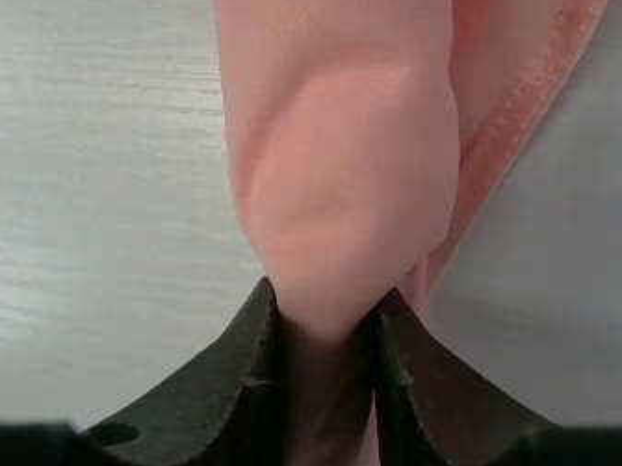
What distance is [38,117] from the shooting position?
6.64 inches

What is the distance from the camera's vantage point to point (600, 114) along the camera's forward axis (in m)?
0.129

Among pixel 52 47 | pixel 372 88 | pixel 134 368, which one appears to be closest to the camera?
pixel 372 88

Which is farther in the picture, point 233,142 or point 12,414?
point 12,414

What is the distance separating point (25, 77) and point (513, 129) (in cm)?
10.9

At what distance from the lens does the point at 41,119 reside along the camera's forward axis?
16.9 cm

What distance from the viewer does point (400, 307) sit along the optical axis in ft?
0.424

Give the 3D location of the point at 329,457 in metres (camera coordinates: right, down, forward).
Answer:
(0.004, 0.042, 0.137)

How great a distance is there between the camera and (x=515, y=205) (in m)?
0.139

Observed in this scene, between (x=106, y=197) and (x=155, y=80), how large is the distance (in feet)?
0.103

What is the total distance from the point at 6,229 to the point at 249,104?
9.0cm

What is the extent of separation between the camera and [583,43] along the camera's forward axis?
0.124 m

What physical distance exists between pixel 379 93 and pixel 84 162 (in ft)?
0.273

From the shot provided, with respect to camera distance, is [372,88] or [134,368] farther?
[134,368]

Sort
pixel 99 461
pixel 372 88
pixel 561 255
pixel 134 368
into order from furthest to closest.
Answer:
pixel 134 368, pixel 561 255, pixel 372 88, pixel 99 461

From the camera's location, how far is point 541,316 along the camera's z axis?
0.145 meters

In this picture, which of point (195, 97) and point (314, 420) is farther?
point (195, 97)

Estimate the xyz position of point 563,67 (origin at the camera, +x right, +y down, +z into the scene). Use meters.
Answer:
(0.045, -0.030, 0.127)

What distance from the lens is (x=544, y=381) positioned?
15.0 centimetres

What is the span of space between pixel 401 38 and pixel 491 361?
73 mm

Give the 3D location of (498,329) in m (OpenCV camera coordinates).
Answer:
(0.039, 0.020, 0.149)

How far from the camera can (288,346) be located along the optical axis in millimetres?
129

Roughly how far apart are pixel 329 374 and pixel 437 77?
5.5cm
